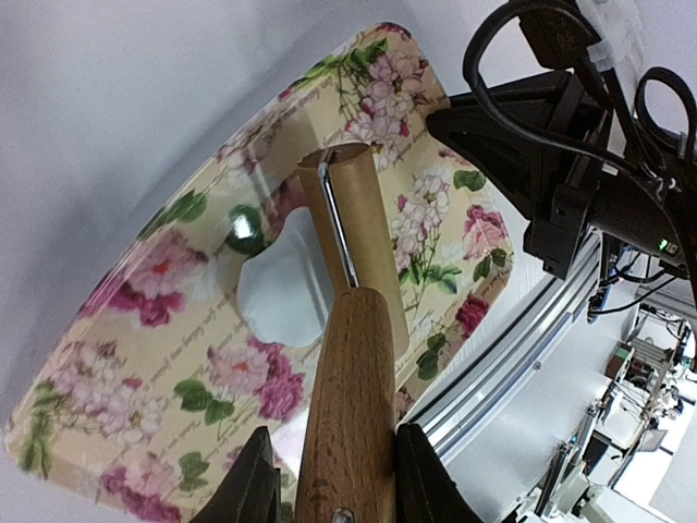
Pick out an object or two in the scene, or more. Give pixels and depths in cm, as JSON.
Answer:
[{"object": "floral board", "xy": [142, 327], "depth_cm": 15.1}, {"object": "rolling pin", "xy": [351, 245], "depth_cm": 14.5}]

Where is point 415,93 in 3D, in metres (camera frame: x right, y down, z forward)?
(0.043, -0.092, 0.196)

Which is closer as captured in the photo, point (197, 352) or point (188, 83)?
point (188, 83)

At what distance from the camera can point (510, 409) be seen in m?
0.382

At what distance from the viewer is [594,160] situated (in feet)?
0.422

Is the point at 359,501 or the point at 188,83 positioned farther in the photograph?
the point at 188,83

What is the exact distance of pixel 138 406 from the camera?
15.8 cm

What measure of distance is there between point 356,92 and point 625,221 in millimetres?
146

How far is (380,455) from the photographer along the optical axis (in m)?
0.080

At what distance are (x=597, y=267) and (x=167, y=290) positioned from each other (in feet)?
1.632

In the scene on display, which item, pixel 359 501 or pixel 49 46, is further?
pixel 49 46

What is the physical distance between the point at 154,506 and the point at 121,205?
181mm

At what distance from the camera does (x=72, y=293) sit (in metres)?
0.132

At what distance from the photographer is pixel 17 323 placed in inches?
4.72

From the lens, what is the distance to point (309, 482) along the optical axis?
7.5cm

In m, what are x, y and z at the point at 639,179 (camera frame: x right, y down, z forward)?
(0.126, -0.032, 0.118)

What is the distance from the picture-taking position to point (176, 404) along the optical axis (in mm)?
169

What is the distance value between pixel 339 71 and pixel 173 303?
0.136 meters
